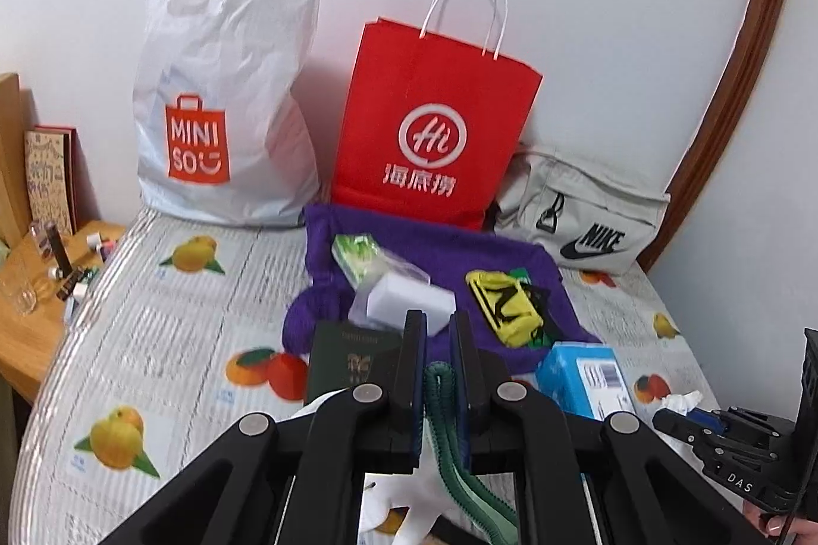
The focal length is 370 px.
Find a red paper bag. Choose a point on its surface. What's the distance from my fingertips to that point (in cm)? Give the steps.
Where the fingertips would meet: pixel (435, 323), depth ≈ 13.1 cm
Red paper bag: pixel (436, 109), depth ≈ 43.2 cm
Ahead = object depth - fingertip depth = 43.2 - 13.1 = 30.1 cm
Right of the fingertips ≈ 0.1 cm
Down from the fingertips ≈ -18.1 cm
Distance = √(ahead² + right² + down²) = √(30.1² + 0.1² + (-18.1)²) = 35.1 cm
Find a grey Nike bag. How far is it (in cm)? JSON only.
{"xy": [591, 213], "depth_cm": 54.9}
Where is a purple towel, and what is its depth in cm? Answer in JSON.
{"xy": [446, 254], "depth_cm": 52.3}
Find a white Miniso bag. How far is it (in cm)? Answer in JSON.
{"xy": [225, 149], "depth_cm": 33.3}
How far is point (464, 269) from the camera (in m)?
0.51
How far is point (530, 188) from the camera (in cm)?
54.8
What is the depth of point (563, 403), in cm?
33.2
